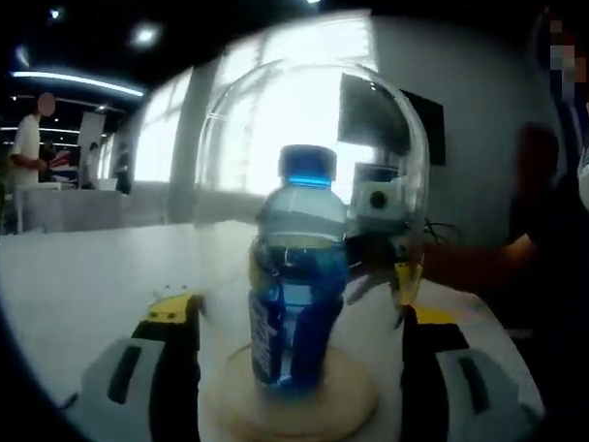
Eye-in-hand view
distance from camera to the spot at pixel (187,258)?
551 millimetres.

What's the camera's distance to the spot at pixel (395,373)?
179 millimetres.

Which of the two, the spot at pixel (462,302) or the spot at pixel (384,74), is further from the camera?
The spot at pixel (384,74).

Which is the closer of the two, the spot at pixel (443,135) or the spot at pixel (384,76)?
The spot at pixel (443,135).

